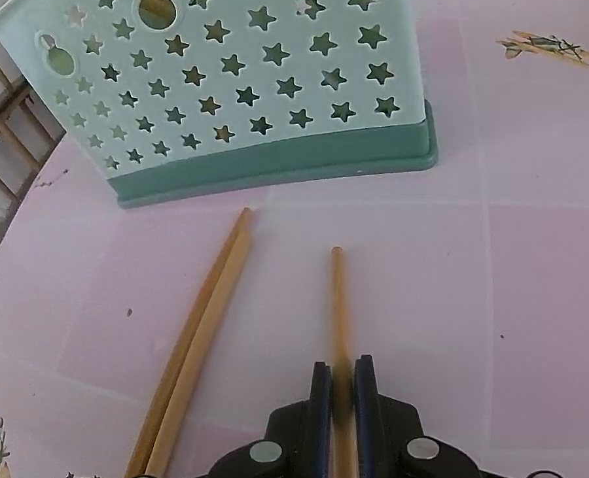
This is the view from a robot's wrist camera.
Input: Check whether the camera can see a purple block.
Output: no
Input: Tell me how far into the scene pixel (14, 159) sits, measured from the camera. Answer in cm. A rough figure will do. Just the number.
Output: 149
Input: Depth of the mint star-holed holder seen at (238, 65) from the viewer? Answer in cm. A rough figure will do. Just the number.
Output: 15
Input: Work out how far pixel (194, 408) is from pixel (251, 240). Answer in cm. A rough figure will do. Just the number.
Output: 8
